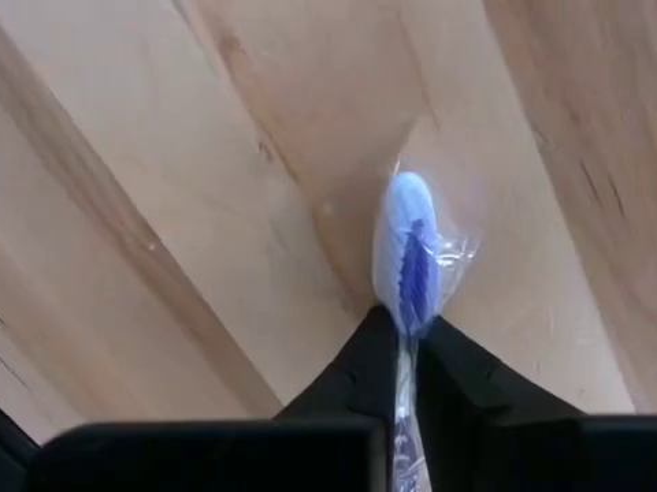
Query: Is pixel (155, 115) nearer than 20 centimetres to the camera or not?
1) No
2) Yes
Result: 2
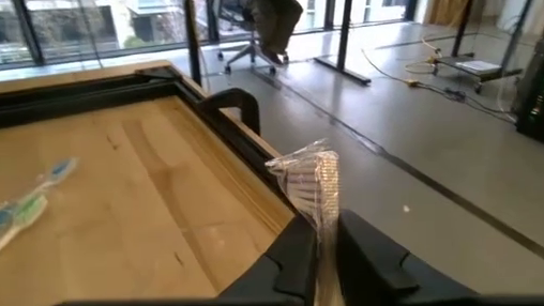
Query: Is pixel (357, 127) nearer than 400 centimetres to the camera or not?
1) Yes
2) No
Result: 1
